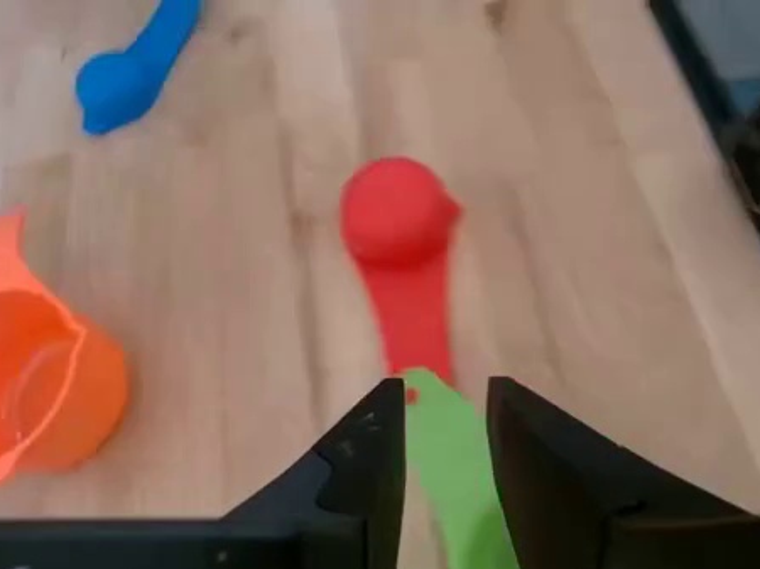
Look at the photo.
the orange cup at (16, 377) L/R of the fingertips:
Left
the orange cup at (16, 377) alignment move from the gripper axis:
Left by 21.0 cm / down by 7.4 cm
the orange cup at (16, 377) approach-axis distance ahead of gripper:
15.6 cm
